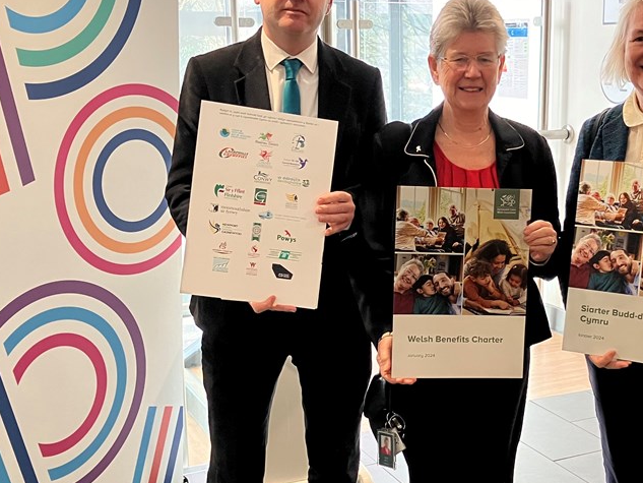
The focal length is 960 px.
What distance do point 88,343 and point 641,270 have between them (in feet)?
5.77

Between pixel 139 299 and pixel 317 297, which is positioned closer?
pixel 317 297

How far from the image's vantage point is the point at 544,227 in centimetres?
203

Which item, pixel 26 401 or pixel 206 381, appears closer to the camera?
pixel 206 381

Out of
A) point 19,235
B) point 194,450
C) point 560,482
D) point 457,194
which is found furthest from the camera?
point 194,450

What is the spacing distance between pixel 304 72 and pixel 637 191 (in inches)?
32.7

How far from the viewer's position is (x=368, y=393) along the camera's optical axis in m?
2.29

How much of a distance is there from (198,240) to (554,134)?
3.56 metres

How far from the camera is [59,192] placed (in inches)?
116

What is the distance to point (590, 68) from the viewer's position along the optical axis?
5.20m

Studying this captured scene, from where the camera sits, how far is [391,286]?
7.10ft

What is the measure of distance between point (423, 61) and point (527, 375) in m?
3.56

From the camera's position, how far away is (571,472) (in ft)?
11.7

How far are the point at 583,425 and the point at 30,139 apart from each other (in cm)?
256

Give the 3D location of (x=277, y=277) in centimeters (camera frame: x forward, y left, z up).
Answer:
(218, 10, -8)

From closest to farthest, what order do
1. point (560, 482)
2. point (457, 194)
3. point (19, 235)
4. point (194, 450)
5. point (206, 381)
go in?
1. point (457, 194)
2. point (206, 381)
3. point (19, 235)
4. point (560, 482)
5. point (194, 450)

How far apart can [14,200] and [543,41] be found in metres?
3.46

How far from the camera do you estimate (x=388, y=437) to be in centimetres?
218

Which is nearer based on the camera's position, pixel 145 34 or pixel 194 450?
pixel 145 34

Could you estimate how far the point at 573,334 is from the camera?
6.99 ft

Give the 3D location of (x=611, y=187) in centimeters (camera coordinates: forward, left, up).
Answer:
(203, -63, 12)

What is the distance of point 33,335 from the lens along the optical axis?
9.52 ft

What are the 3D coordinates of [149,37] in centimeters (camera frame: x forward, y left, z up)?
(311, 53, 64)
